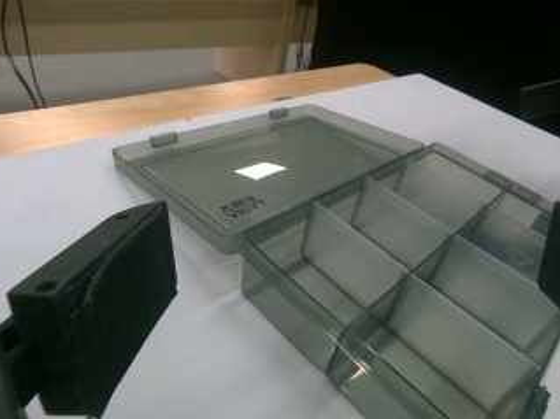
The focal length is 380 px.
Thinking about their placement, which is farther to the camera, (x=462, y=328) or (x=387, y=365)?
(x=462, y=328)

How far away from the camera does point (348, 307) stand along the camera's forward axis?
203 millimetres

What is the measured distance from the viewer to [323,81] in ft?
1.766

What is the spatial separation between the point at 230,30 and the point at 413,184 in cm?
155.7

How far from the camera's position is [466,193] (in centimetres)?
23.9

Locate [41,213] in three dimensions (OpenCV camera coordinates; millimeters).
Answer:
(-137, 2, 233)

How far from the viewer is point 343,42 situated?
136.3 cm

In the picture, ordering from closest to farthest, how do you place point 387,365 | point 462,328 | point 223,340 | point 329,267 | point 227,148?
point 387,365 < point 462,328 < point 223,340 < point 329,267 < point 227,148

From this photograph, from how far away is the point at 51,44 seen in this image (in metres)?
1.272

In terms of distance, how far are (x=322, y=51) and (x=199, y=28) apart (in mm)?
494

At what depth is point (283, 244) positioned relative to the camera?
0.209 m

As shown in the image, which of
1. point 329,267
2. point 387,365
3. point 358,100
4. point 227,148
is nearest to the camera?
point 387,365

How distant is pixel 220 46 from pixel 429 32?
890mm

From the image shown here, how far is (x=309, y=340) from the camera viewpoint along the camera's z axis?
0.563 feet

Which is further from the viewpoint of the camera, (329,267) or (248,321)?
(329,267)

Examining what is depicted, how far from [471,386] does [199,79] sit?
83.70 inches

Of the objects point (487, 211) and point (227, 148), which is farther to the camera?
point (227, 148)

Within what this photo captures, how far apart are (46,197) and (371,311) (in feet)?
0.672

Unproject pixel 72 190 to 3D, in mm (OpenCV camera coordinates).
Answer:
(-130, -12, 253)

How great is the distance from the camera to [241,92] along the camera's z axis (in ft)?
1.541

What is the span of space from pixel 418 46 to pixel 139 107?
3.236 feet

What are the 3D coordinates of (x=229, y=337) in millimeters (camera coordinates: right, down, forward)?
(-24, 61, 184)

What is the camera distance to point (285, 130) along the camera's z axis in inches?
13.79
